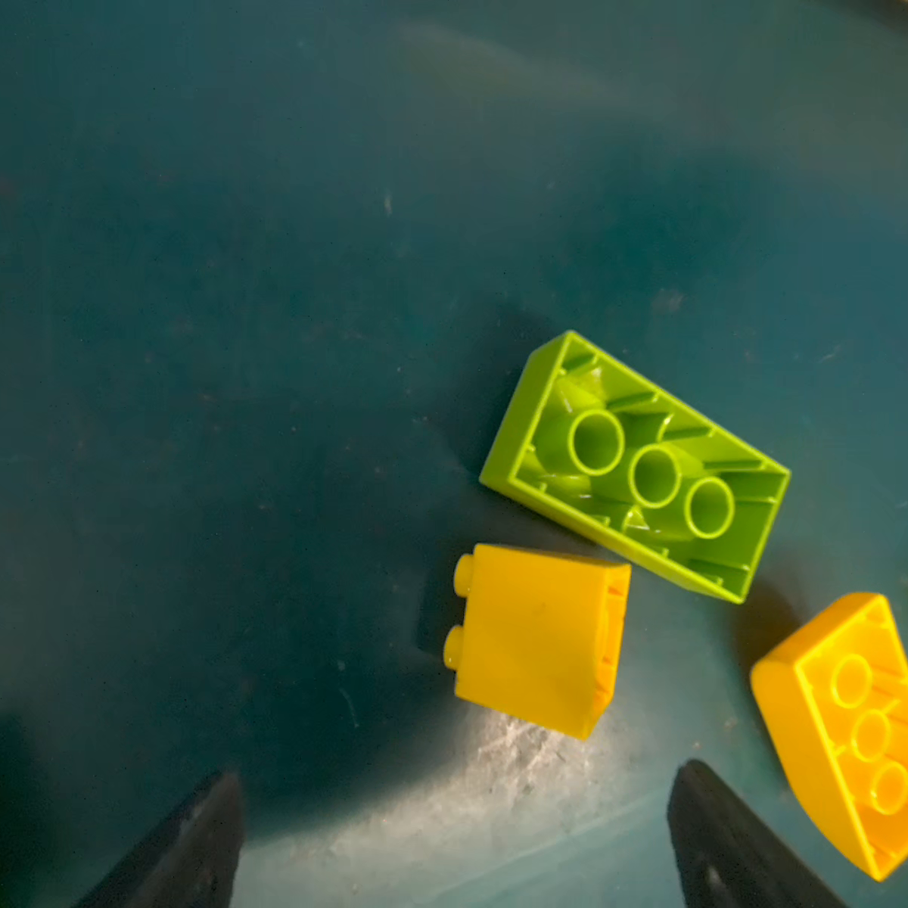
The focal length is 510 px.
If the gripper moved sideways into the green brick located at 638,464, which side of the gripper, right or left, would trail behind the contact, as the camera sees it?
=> left
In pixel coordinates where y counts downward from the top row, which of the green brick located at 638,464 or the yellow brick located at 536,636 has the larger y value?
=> the yellow brick
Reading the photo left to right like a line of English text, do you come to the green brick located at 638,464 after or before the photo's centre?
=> after
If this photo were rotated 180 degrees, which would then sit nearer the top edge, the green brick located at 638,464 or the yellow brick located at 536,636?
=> the yellow brick
